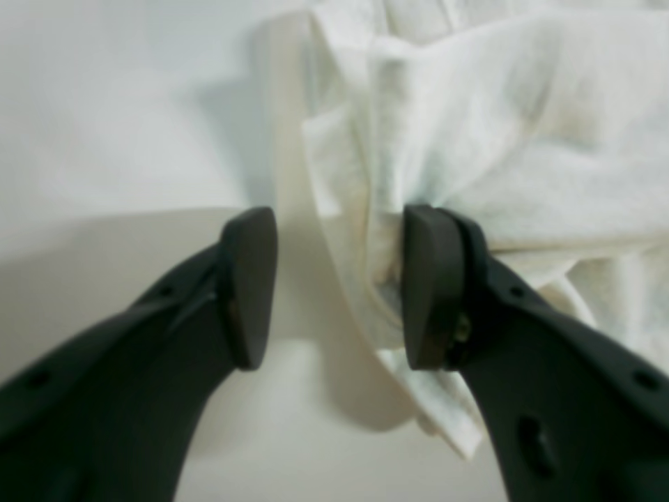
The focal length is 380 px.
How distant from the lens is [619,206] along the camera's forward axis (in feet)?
0.37

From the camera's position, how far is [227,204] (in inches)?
4.98

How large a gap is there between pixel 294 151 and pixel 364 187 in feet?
0.08

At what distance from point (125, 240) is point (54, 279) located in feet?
0.09

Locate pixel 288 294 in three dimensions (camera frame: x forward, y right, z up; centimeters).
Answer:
(13.2, -1.6, -1.5)

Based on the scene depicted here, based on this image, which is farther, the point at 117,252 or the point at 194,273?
the point at 117,252

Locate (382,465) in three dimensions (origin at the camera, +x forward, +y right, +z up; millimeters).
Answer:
(143, 19, -82)

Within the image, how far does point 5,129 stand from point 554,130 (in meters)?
0.17

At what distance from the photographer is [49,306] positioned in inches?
5.14

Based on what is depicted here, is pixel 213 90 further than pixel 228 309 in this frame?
Yes

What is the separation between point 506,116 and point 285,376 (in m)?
0.11

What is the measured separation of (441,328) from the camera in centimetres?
8.4

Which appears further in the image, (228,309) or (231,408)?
(231,408)

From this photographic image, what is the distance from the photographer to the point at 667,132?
11.3 cm

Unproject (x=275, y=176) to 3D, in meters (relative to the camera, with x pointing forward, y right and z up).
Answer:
(0.121, -0.018, 0.023)

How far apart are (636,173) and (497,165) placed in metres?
0.04

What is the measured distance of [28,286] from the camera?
12.9cm

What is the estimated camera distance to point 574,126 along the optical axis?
113 mm

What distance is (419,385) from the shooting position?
121 millimetres

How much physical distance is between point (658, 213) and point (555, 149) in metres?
0.04

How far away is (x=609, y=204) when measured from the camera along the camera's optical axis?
0.368ft
